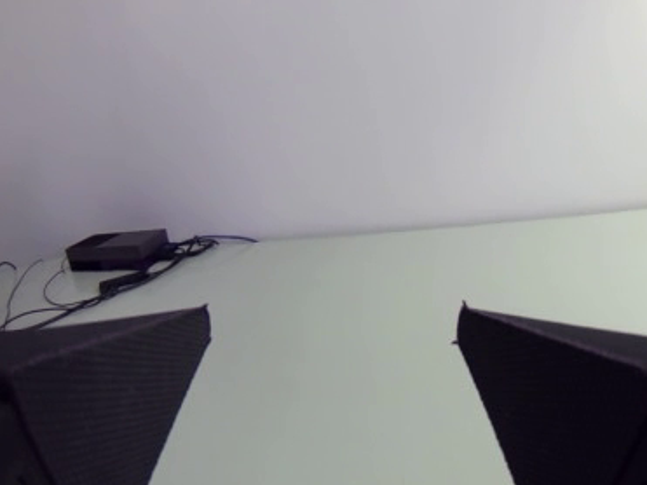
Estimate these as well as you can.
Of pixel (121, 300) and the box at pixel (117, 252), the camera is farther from the box at pixel (117, 252).
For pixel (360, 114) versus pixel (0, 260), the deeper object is pixel (0, 260).
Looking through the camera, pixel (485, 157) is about 0.725 m away.
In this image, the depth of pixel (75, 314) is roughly 0.576 m.
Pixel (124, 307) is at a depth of 0.597 m.
